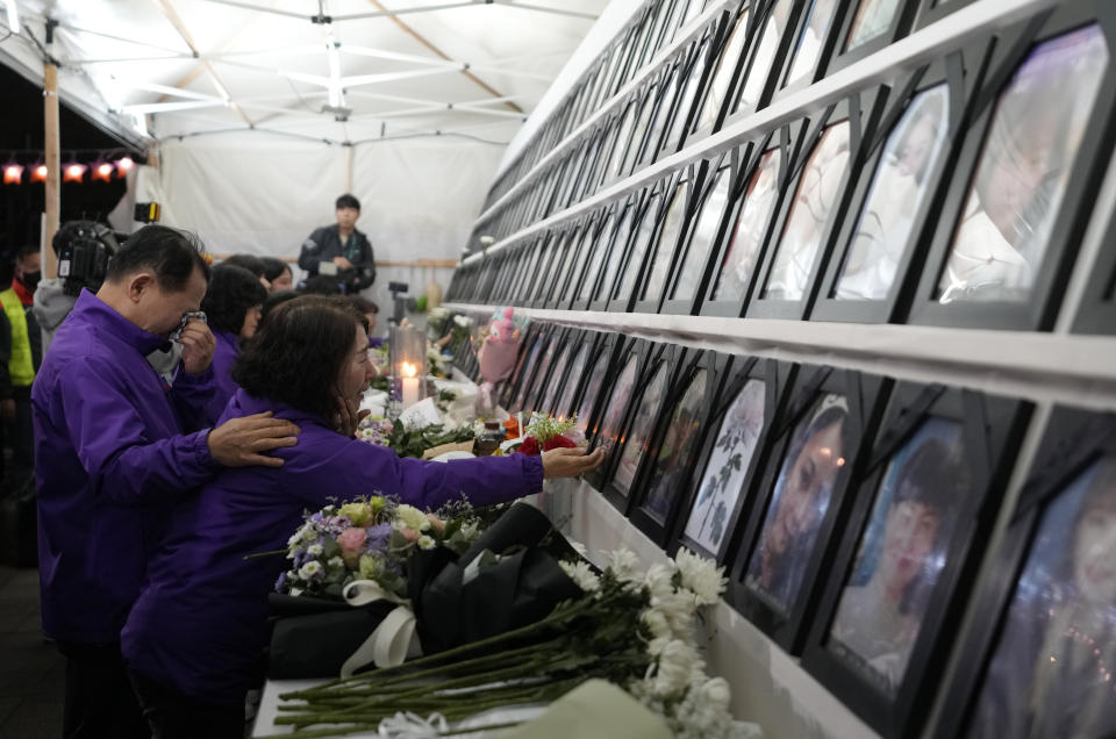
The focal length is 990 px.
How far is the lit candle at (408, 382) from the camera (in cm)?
488.5
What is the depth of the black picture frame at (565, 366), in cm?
371.5
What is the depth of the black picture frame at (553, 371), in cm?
396.5
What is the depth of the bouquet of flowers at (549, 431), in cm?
284.8
